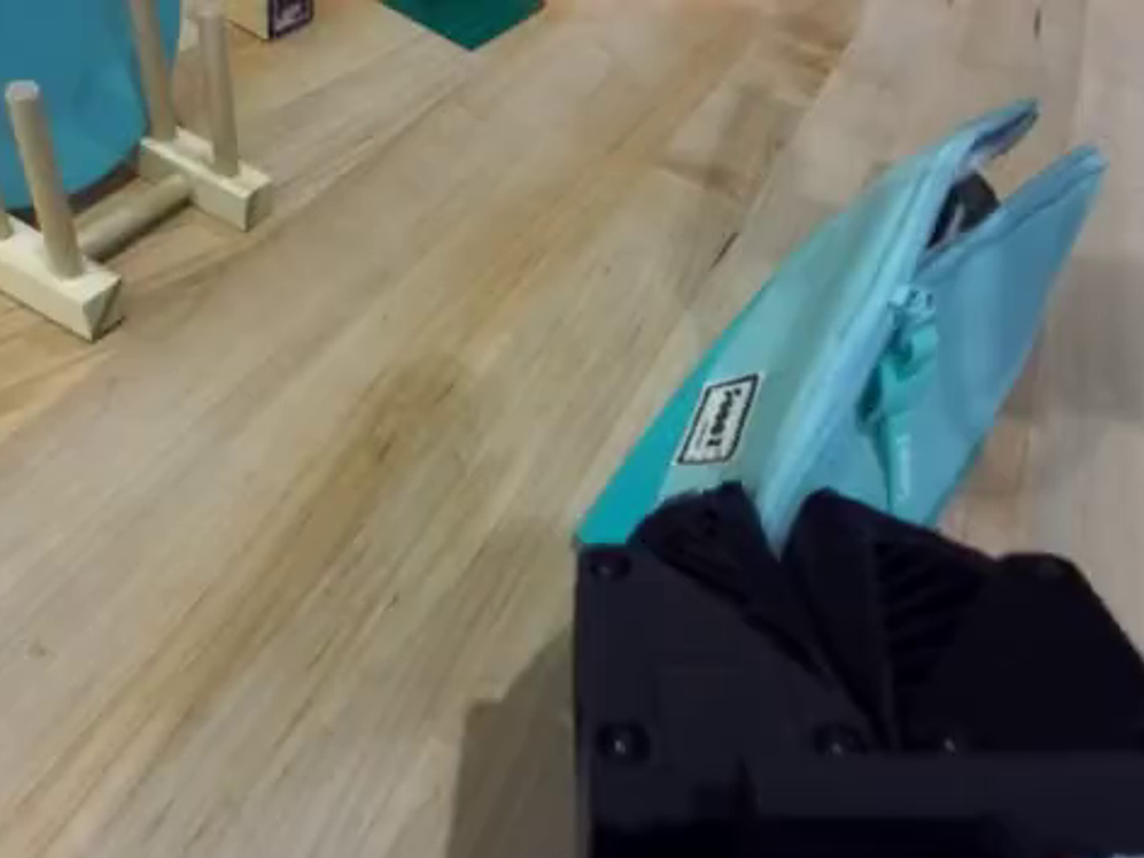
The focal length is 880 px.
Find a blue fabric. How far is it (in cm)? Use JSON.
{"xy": [849, 384], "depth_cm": 20.5}
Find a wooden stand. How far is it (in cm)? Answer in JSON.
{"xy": [30, 262], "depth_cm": 25.0}
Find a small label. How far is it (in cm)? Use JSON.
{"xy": [721, 420], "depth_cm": 23.3}
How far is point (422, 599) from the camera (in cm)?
23.5
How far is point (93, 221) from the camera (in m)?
0.277
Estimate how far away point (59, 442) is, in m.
0.237
